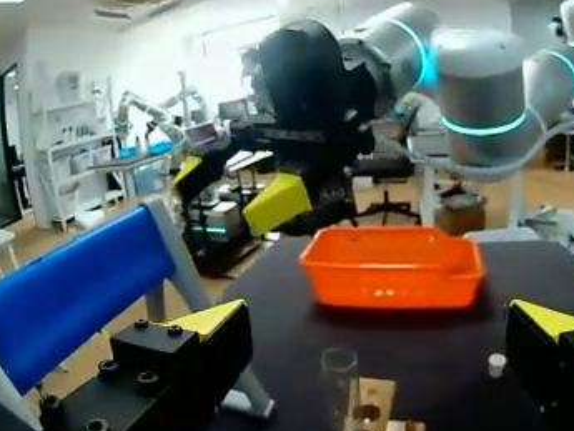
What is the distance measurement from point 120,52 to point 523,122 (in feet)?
18.37

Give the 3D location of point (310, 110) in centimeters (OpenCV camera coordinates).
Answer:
(1.6, -7.9, 26.1)

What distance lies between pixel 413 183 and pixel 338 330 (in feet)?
10.80

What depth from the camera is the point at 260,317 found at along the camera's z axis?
0.60 meters

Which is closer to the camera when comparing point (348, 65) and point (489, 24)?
point (348, 65)

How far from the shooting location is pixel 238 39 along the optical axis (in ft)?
18.37

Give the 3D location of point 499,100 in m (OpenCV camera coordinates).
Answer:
(0.210, -0.115, 0.293)

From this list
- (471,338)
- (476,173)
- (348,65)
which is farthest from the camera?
(471,338)

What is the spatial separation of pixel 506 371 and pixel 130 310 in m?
2.17

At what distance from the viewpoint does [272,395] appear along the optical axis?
0.42 metres

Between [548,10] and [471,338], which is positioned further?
[548,10]

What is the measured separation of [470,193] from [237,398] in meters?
2.46

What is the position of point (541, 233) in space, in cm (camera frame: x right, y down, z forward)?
(166.3, 16.6, 190.6)

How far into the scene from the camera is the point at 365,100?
0.30 metres

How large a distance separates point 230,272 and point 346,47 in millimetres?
2258

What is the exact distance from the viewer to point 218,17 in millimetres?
4796

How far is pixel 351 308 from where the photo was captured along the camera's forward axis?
1.893ft

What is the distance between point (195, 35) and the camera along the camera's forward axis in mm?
5829

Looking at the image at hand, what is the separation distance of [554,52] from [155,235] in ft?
1.88

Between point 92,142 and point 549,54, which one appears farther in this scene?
point 92,142

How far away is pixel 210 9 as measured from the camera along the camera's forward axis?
4.26 metres

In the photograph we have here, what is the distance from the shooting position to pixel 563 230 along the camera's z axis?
1873 millimetres

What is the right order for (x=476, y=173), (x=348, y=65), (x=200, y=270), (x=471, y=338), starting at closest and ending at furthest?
(x=348, y=65)
(x=476, y=173)
(x=471, y=338)
(x=200, y=270)
